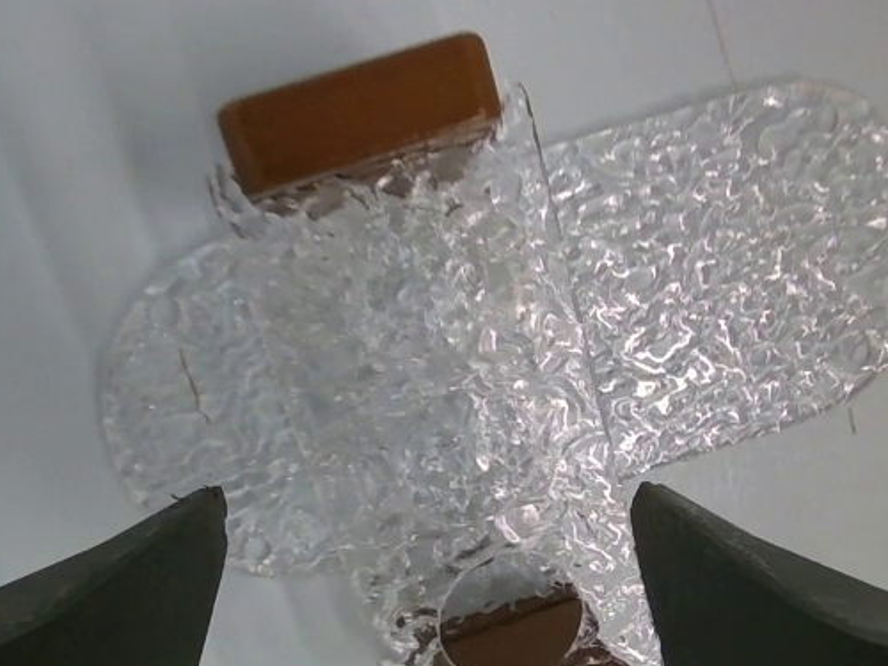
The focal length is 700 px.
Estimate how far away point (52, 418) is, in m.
0.22
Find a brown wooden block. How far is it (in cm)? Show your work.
Location: (427, 95)
Opposite edges: (229, 157), (493, 79)
Apparent size = √((493 − 229)² + (157 − 79)²) = 275 px
Actual size ≈ 5.9 cm
Distance = focal length × actual size / apparent size = 700 × 5.9 / 275 = 15.0 cm
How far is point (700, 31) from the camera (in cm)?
22.7
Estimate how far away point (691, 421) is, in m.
0.25
